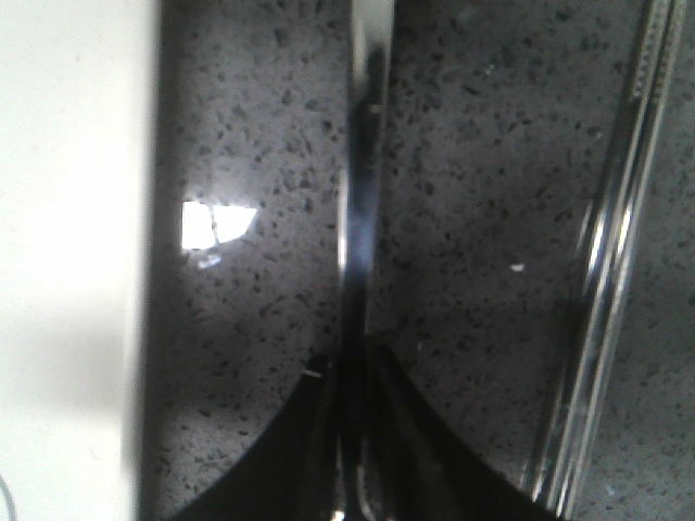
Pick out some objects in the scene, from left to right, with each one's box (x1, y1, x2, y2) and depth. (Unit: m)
shiny metal rod: [338, 0, 395, 521]; 0.106 m
shiny metal rod: [529, 0, 686, 519]; 0.135 m

